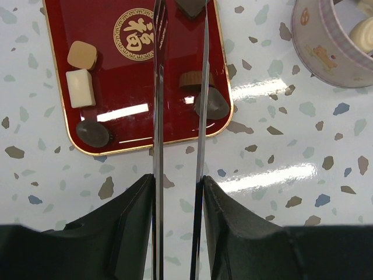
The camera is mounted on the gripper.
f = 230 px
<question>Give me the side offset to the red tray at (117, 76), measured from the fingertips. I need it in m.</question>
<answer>Left: 0.068 m</answer>
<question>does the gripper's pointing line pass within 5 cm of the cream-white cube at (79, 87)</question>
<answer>No</answer>
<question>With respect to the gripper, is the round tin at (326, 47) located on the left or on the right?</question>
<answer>Right</answer>
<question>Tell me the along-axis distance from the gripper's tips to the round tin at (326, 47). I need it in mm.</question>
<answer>116 mm</answer>
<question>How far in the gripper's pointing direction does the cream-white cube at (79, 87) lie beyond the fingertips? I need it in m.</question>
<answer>0.108 m</answer>
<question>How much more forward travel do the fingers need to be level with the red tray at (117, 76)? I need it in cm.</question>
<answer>13.2 cm</answer>
